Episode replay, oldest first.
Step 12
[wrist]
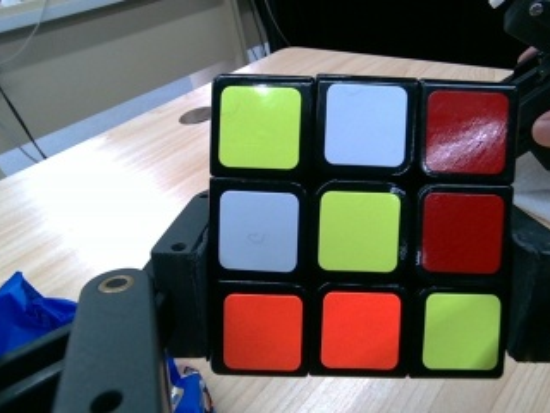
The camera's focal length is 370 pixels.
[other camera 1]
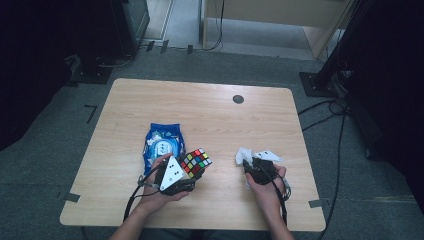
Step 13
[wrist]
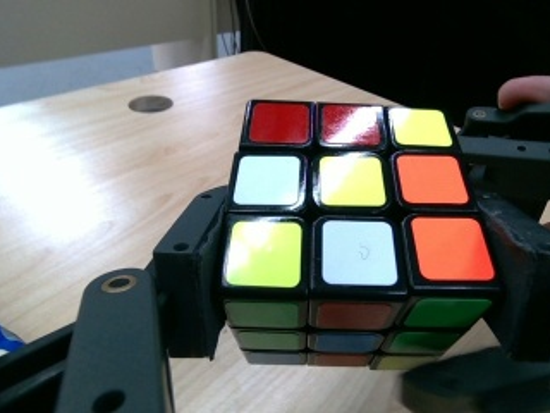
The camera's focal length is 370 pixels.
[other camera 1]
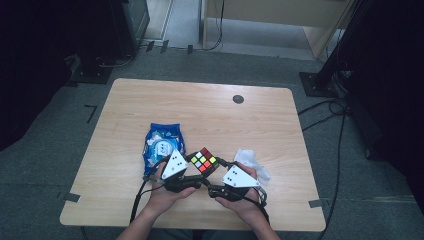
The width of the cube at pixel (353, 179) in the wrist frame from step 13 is 54 mm.
